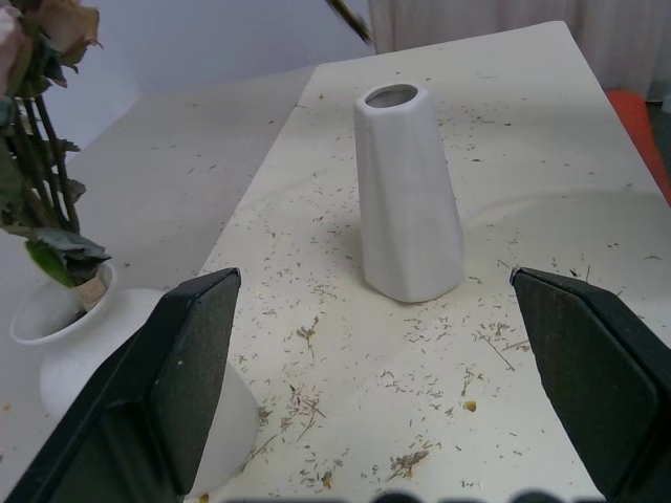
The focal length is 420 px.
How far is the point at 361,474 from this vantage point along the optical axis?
224 mm

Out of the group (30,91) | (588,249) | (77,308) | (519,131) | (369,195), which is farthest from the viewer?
(519,131)

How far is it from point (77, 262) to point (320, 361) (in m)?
0.17

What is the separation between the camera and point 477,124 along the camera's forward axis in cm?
46.1

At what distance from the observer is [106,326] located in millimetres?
175

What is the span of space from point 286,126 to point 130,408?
1.833 ft

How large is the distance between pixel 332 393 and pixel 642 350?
0.716 feet

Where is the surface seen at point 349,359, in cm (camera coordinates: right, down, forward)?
(0.9, 7.1, 27.7)

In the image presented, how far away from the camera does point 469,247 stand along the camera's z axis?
325mm

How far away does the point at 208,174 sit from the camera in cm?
52.9

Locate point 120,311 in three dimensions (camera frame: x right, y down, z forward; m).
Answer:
(-0.096, 0.025, 0.181)

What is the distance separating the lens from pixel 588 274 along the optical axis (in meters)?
0.28

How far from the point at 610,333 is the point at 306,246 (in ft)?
1.04

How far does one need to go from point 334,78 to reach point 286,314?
1.624ft

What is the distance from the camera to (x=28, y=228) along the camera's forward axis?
13.2 cm

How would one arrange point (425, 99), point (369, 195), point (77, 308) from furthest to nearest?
point (369, 195), point (425, 99), point (77, 308)

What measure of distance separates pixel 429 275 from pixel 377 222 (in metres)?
0.05

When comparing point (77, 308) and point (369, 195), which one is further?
point (369, 195)

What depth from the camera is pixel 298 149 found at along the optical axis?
0.52m

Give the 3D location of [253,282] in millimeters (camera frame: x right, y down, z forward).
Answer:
(-72, 24, 357)

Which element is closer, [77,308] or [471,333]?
[77,308]

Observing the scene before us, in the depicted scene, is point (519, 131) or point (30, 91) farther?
point (519, 131)

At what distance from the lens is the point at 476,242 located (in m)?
0.33
